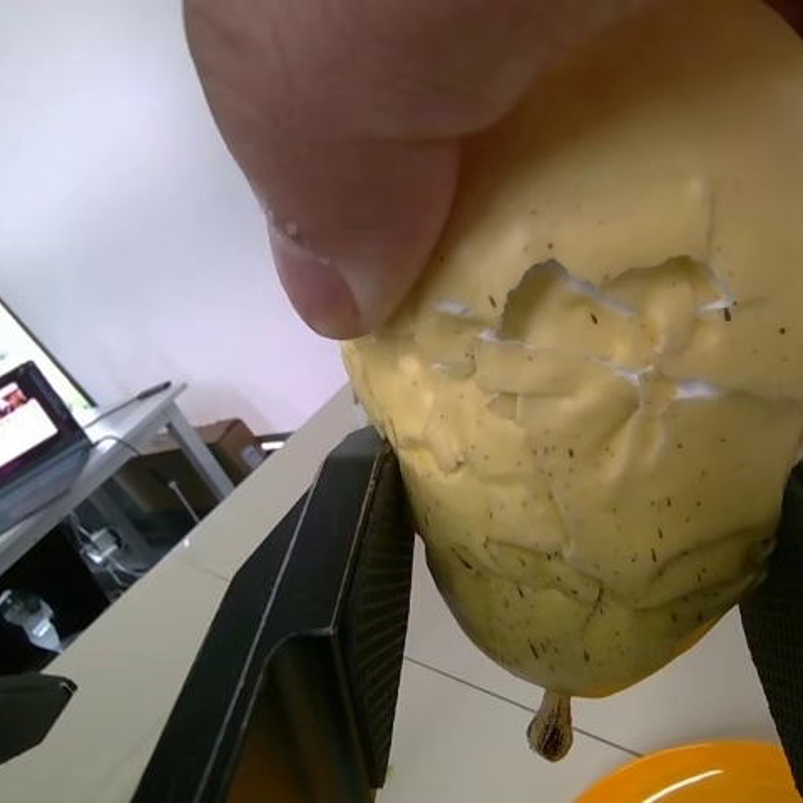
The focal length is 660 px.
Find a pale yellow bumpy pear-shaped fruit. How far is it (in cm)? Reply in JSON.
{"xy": [628, 419], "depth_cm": 6.0}
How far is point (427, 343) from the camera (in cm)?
6.7
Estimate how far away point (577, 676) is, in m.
0.078
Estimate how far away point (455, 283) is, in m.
0.064
